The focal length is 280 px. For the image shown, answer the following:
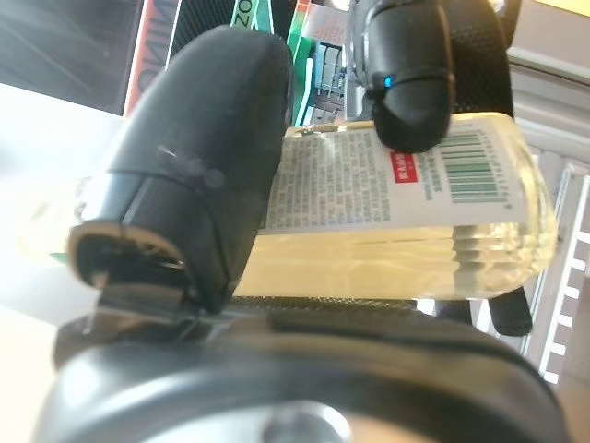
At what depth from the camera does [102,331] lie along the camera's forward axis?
0.051 metres

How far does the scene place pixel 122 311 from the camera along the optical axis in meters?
0.051

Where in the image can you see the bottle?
[414, 240]

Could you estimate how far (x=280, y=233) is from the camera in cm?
7.5

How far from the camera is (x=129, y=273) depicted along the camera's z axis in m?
0.053

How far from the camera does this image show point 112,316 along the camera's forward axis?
0.167 feet

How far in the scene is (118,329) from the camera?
51 mm
